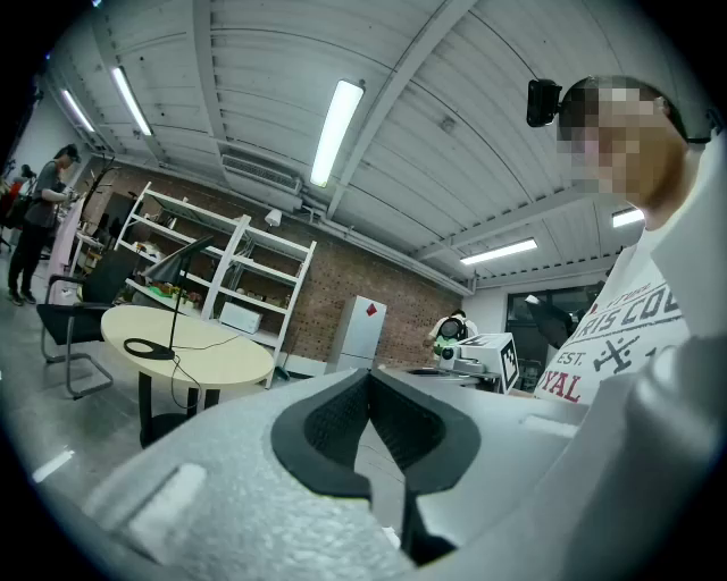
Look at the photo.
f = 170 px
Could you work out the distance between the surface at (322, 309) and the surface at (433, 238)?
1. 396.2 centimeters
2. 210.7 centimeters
2
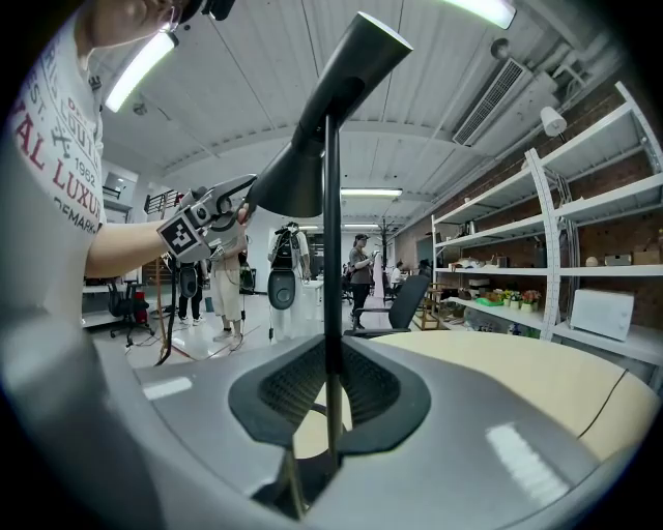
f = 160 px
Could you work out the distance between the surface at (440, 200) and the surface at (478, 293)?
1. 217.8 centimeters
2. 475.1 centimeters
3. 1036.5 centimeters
1
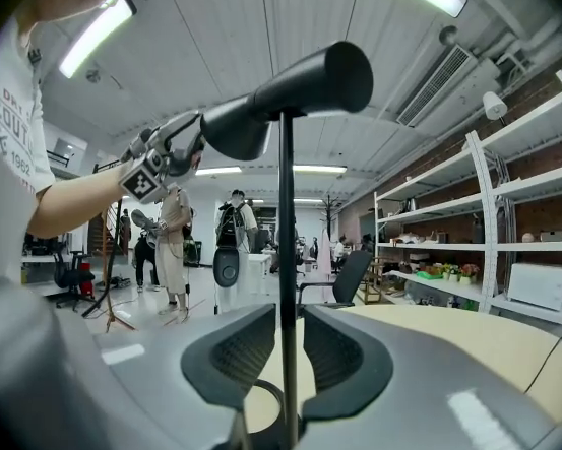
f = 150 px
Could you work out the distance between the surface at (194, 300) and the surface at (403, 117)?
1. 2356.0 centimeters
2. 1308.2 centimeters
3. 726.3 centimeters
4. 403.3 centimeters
4
